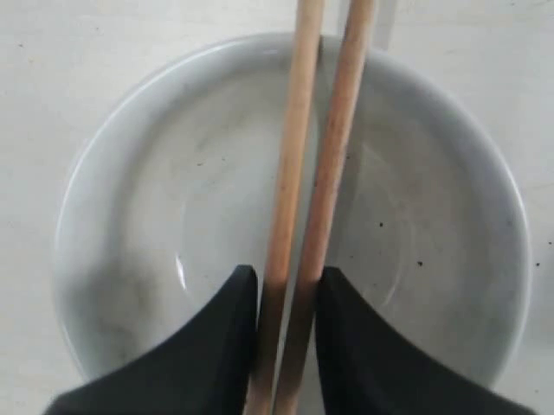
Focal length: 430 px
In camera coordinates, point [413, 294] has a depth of 0.149 metres.
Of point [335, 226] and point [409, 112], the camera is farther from point [335, 226].
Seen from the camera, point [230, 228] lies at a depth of 0.161 metres.
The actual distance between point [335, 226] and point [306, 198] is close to 0.015 metres.
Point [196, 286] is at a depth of 0.158 metres.
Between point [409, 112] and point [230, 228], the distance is 0.077 metres.
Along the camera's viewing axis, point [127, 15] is 0.161 metres out.
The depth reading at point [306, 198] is 0.156 metres.
